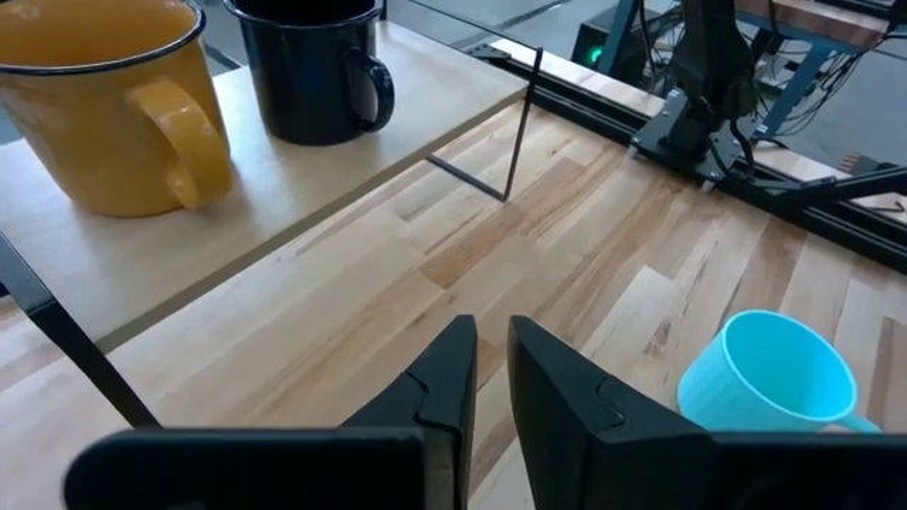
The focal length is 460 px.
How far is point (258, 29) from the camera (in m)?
0.280
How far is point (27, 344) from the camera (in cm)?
37.3
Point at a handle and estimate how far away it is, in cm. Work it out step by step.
Pixel: (200, 177)
Edges: (159, 80), (213, 201)
Size in pixels = sqrt((213 - 159)^2 + (201 - 80)^2) = 133 px
Actual size ≈ 6.5 cm
Depth = focal length * actual size / size in pixels = 460 * 6.5 / 133 = 22.5 cm
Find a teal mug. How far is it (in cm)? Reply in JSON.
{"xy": [780, 377], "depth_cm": 35.8}
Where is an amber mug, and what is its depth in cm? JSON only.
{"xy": [108, 98], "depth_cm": 21.8}
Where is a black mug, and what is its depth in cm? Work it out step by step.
Pixel: (319, 71)
Edges: (253, 75), (375, 58)
Size in pixels = sqrt((375 - 253)^2 + (75 - 58)^2) = 123 px
Actual size ≈ 8.5 cm
Depth = focal length * actual size / size in pixels = 460 * 8.5 / 123 = 31.8 cm
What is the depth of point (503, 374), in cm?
39.7
